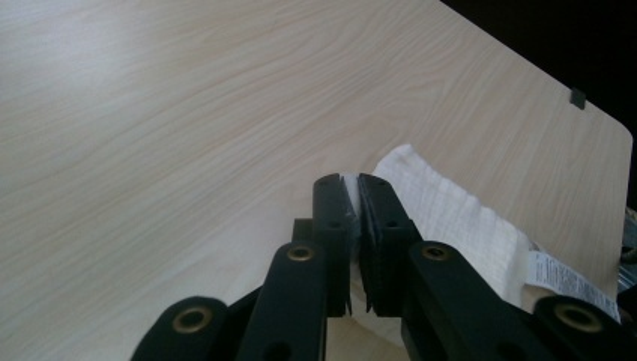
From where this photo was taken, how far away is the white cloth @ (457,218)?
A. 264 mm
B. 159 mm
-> A.
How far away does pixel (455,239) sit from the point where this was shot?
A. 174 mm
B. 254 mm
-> B.
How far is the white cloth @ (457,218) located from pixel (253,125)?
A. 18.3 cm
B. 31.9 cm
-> A.
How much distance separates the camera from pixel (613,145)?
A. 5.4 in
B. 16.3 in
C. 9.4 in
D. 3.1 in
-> B.
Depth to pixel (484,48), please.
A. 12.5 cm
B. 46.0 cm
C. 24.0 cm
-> B.
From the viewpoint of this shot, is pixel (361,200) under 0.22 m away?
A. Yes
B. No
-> A.
